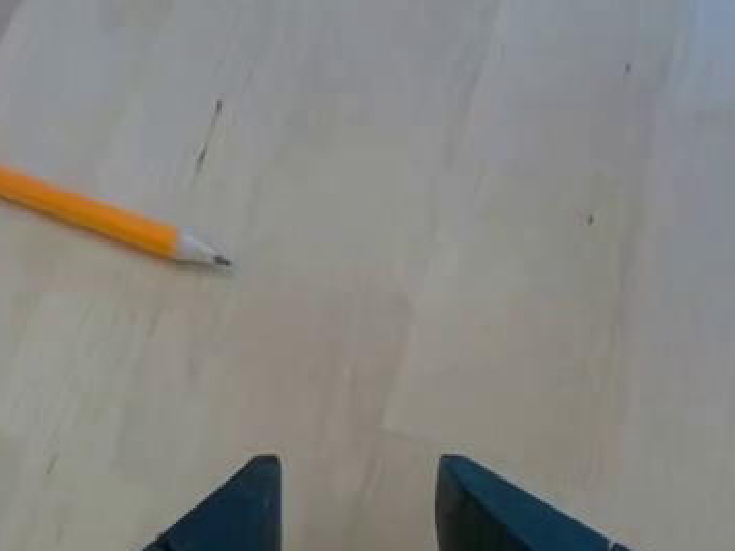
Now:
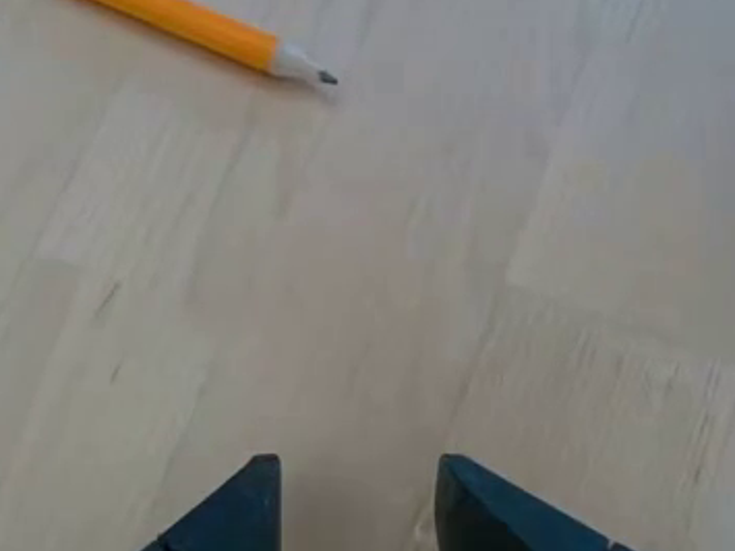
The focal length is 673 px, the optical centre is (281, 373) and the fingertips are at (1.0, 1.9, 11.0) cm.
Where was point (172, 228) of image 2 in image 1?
[100, 400]
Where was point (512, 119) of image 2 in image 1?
[380, 284]
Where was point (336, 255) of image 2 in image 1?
[240, 414]
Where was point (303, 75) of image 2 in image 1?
[201, 259]
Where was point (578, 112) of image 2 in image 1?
[434, 275]
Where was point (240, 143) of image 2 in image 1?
[153, 320]
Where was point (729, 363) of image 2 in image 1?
[572, 486]
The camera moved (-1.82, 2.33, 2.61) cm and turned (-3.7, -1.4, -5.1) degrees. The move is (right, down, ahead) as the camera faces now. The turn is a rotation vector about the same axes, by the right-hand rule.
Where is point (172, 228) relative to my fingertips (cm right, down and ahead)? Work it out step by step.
In image 1: (100, 400)
Lens distortion: small
Without the rotation = (100, 400) rotated by (3.7, 1.4, 5.1) degrees = (118, 341)
Disparity in y = 341 - 228 = 113 px
Pixels from centre = 341 - 373 = -32 px
Depth = (focal length * move down - pixels from centre * move ahead) / disparity = (673 * 2.33 - (-32) * 2.61) / 113 = (1568.09 - (-83.52)) / 113 = 1651.61 / 113 = 14.6 cm
Right of the camera = (x - centre x) * depth / focal length = (172 - 281) * 14.6 / 673 = -2.4 cm
Down from the camera = (y - centre y) * depth / focal length = (228 - 373) * 14.6 / 673 = -3.1 cm
From the fingertips = (right, down, depth) - fingertips = (-2.4, -3.1, 14.6) - (1.0, 1.9, 11.0) = (-3.4, -5.0, 3.6) cm
Between the fingers? no
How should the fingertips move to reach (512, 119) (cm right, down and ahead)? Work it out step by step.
In image 1: (380, 284)
Lens distortion: small
Without the rotation = (380, 284) rotated by (3.7, 1.4, 5.1) degrees = (408, 249)
Disparity in y = 249 - 119 = 130 px
Pixels from centre = 249 - 373 = -124 px
Depth = (focal length * move down - pixels from centre * move ahead) / disparity = (673 * 2.33 - (-124) * 2.61) / 130 = (1568.09 - (-323.64)) / 130 = 1891.73 / 130 = 14.6 cm
Right of the camera = (x - centre x) * depth / focal length = (512 - 281) * 14.6 / 673 = 5.0 cm
Down from the camera = (y - centre y) * depth / focal length = (119 - 373) * 14.6 / 673 = -5.5 cm
From the fingertips = (right, down, depth) - fingertips = (5.0, -5.5, 14.6) - (1.0, 1.9, 11.0) = (4.0, -7.4, 3.6) cm
Between the fingers? no
